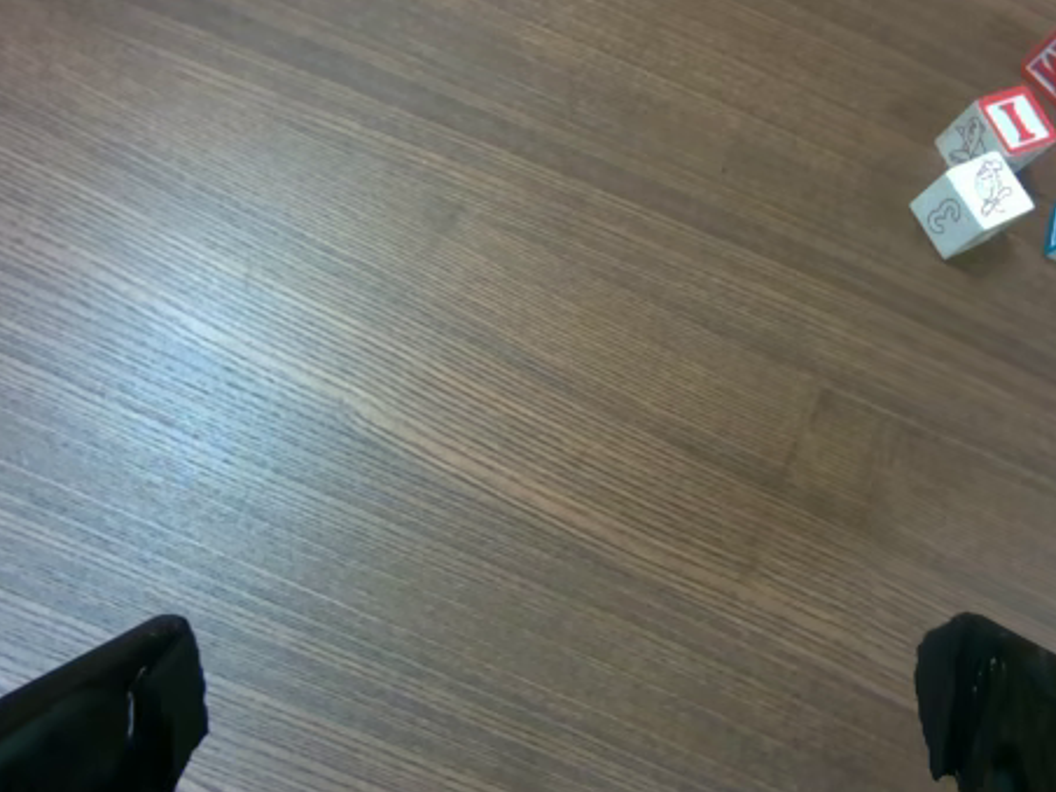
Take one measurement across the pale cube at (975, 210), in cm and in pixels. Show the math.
Actual size ≈ 3.2 cm
Edges: (949, 172), (992, 236)
Size in pixels = √((992 − 949)² + (236 − 172)²) = 77 px
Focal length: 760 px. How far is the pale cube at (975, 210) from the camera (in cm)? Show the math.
Depth = focal length × actual size ÷ size in pixels = 760 × 3.2 ÷ 77 = 31.6 cm
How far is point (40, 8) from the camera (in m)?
0.30
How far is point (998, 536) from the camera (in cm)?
30.2
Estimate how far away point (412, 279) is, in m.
0.29
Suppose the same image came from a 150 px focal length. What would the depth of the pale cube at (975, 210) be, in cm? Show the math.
Depth = focal length × actual size ÷ size in pixels = 150 × 3.2 ÷ 77 = 6.2 cm
